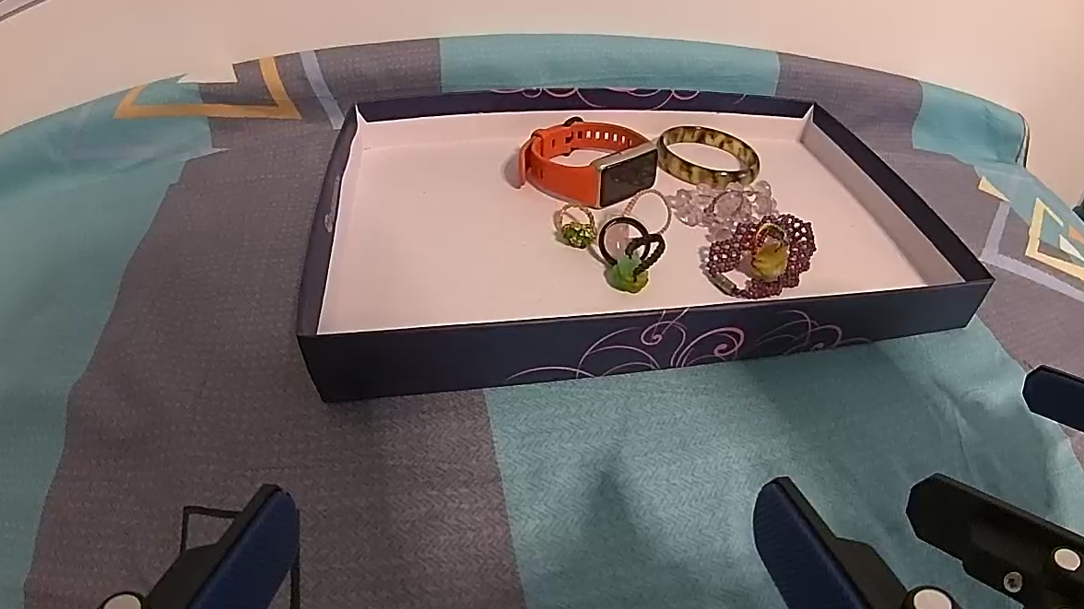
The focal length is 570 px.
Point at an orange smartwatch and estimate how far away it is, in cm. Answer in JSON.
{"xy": [599, 182], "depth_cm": 25.5}
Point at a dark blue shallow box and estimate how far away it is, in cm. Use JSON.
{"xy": [440, 278], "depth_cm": 23.0}
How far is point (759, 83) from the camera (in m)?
0.38
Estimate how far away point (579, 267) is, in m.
0.24
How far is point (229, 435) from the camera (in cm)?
17.3
